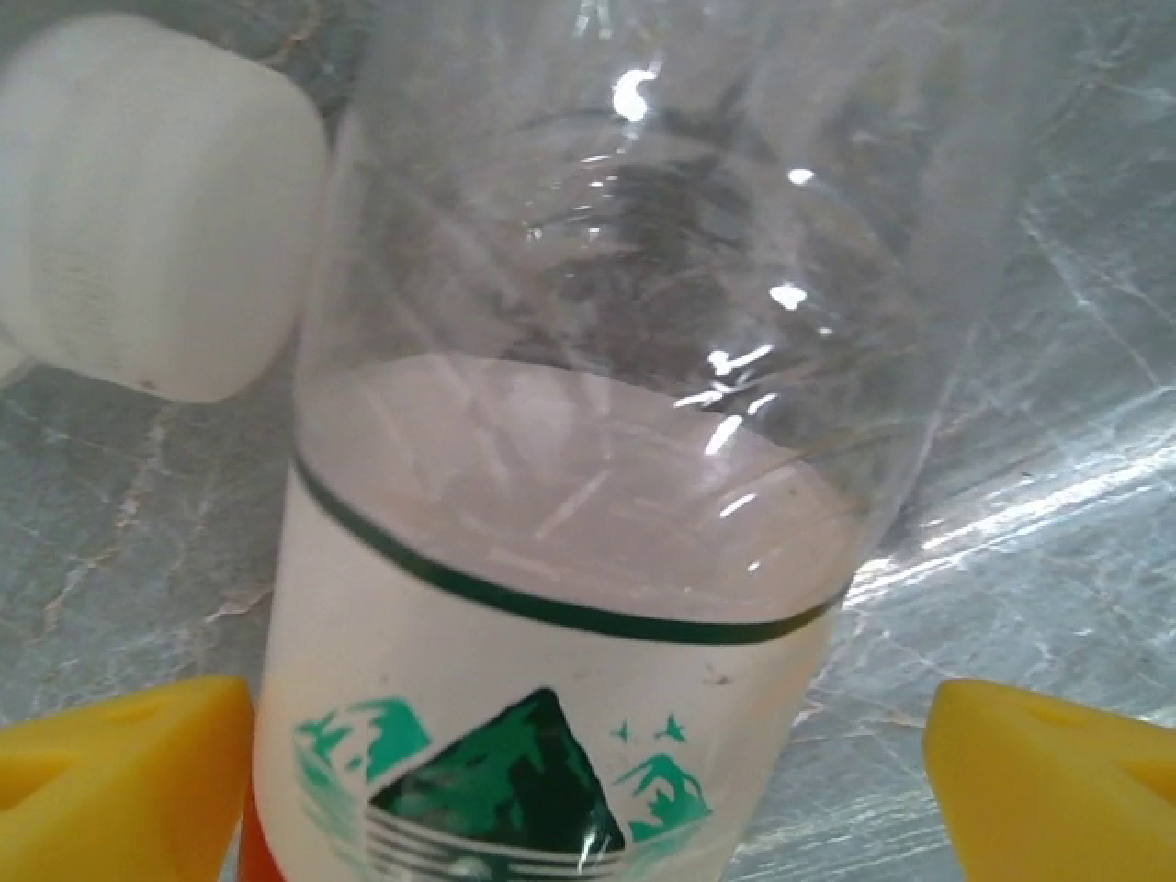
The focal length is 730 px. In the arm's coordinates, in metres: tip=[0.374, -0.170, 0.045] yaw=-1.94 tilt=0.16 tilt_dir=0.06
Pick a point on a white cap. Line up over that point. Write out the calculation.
White cap: at (166, 160)
Where the gripper would land: (588, 710)
Gap right in the picture ~ -0.038 m
Gap up in the picture ~ 0.068 m
Picture right, in the arm's axes = (cos(yaw), sin(yaw)) = (cos(-1.94), sin(-1.94)) = (-0.361, -0.933)
Picture up, in the arm's axes = (-sin(yaw), cos(yaw)) = (0.933, -0.361)
Move = gap right * picture right + gap up * picture up = -0.038 * (-0.361, -0.933) + 0.068 * (0.933, -0.361) = (0.077, 0.011) m
New position = tip + move = (0.374, -0.170) + (0.077, 0.011) = (0.451, -0.159) m
Length of the move = sqrt(0.077**2 + 0.011**2) = 0.078 m
Lined up already (within 0.02 m)? 0.078 >= 0.02, so no
